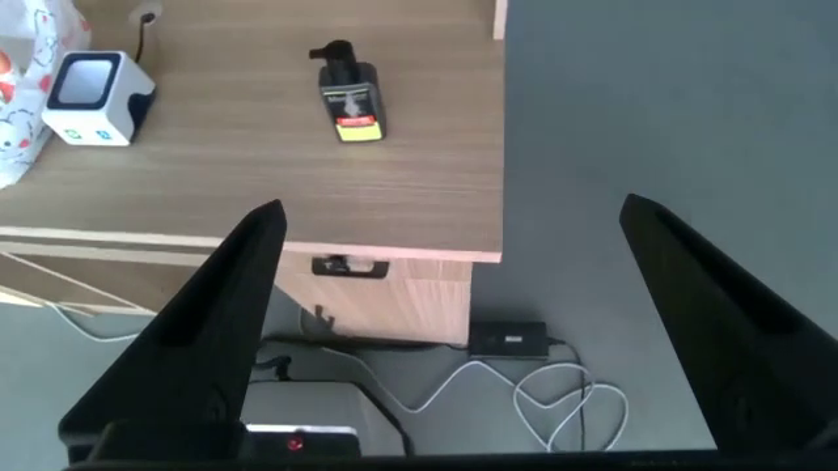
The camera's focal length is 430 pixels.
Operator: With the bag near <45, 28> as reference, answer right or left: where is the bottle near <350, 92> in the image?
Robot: right
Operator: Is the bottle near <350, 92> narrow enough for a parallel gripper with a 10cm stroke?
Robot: yes
